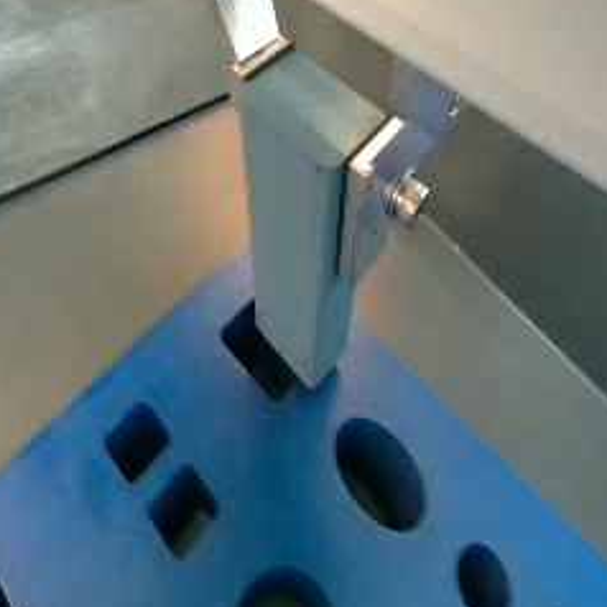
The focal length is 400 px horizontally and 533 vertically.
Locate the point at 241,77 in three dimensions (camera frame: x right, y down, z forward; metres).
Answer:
(-0.019, -0.051, 0.119)

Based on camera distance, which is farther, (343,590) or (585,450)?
(585,450)

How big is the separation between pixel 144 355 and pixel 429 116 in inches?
6.08

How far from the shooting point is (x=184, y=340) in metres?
0.199

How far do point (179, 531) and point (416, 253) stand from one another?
221 millimetres

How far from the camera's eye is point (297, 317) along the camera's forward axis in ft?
0.520

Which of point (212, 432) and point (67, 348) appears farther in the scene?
point (67, 348)

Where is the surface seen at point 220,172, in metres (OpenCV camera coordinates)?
(-0.070, -0.083, 0.332)

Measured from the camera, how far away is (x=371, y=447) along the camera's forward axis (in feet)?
0.666

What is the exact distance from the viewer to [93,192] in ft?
1.005

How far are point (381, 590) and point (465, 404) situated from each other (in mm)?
126

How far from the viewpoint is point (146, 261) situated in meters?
0.281

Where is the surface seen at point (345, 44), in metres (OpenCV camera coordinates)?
(0.038, -0.178, 0.361)

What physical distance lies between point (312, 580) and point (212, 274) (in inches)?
4.95

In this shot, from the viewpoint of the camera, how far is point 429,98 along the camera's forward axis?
3.81 inches

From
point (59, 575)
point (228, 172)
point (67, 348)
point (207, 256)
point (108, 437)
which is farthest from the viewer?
point (228, 172)

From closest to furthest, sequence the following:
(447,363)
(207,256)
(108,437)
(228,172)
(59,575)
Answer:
1. (59,575)
2. (108,437)
3. (447,363)
4. (207,256)
5. (228,172)

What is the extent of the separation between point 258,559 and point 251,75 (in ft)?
0.438

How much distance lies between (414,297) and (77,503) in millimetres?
227

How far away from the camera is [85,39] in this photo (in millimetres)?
314

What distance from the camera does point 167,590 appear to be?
0.486ft

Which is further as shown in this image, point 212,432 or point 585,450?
point 585,450

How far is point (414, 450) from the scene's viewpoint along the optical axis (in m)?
0.185
